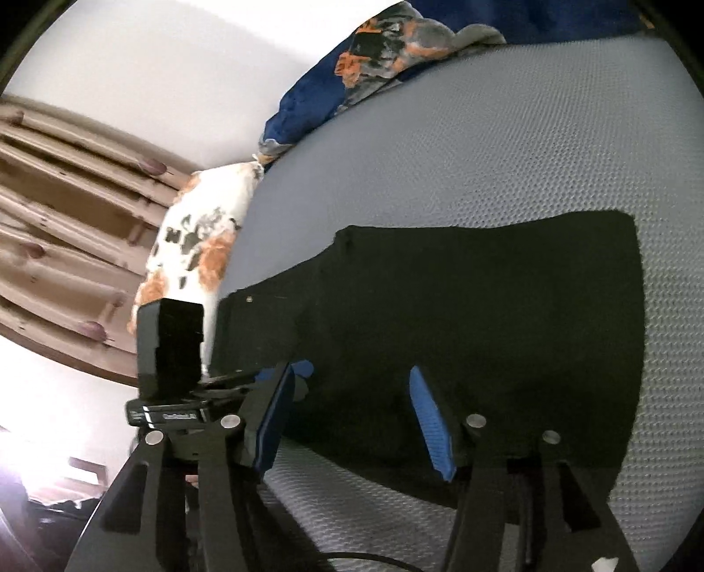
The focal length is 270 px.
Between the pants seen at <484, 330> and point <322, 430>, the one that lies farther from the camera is point <322, 430>.
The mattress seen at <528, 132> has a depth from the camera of eighteen centimetres.
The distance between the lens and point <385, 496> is eighteen centimetres.
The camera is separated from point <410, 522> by fifteen centimetres.
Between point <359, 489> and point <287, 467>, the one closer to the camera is point <359, 489>.
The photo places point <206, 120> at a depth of sixty-three centimetres.
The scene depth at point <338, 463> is twenty-two centimetres.
